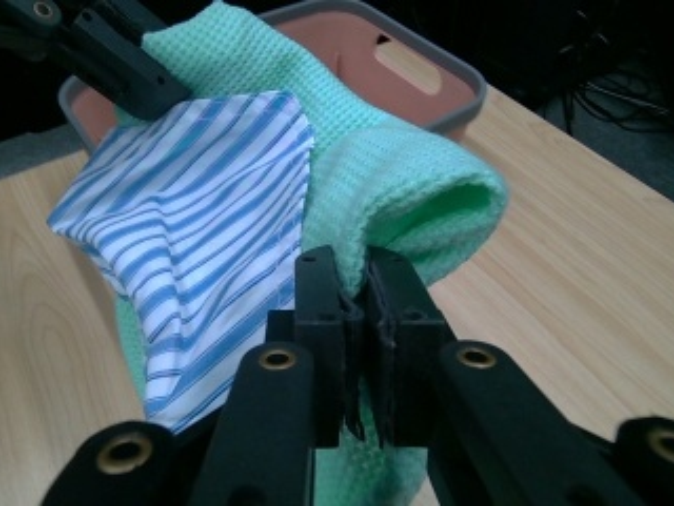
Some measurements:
Distance of the green cloth at pixel <411, 199> from the lens? Roughly is fine. Answer in a sentence.
Answer:
The green cloth at pixel <411, 199> is at a depth of 4 inches.
Distance of the striped cloth at pixel <201, 232> from the lens? Roughly is fine. Answer in a sentence.
Answer:
The striped cloth at pixel <201, 232> is at a depth of 6 inches.
Distance of the spot at <639, 62> from the lens? Roughly is fine. Answer in a sentence.
Answer:
The spot at <639, 62> is at a depth of 73 inches.
Distance of the spot at <266, 108> from the lens? Roughly is fine. Answer in a sentence.
Answer:
The spot at <266, 108> is at a depth of 6 inches.
